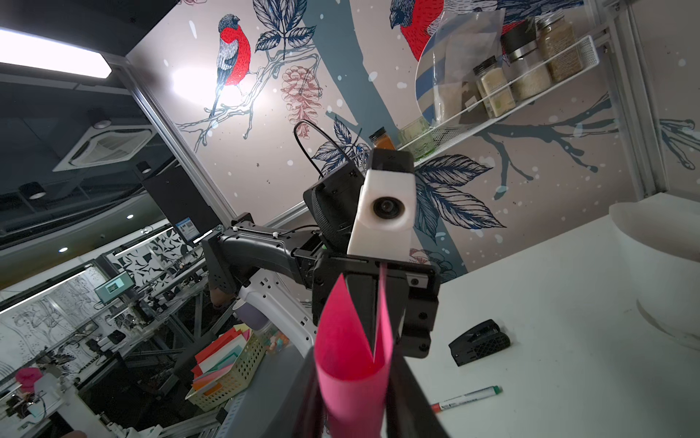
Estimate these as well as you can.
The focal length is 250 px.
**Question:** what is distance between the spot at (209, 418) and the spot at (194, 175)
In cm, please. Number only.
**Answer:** 66.5

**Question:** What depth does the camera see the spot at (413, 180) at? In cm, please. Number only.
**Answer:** 14.0

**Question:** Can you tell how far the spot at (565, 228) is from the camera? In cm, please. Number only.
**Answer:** 66.2

